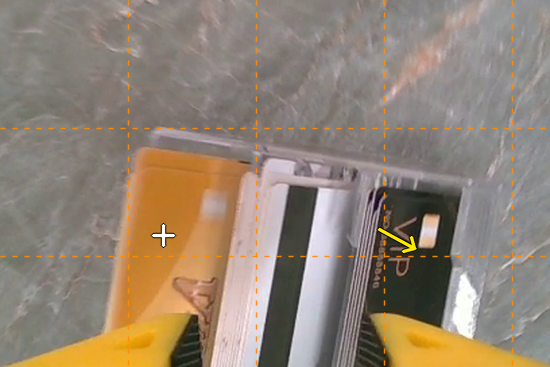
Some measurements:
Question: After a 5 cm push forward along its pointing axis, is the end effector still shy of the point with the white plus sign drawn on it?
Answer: yes

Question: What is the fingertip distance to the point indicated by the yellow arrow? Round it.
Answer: 9 cm

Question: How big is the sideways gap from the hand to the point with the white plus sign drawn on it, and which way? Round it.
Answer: 4 cm to the left

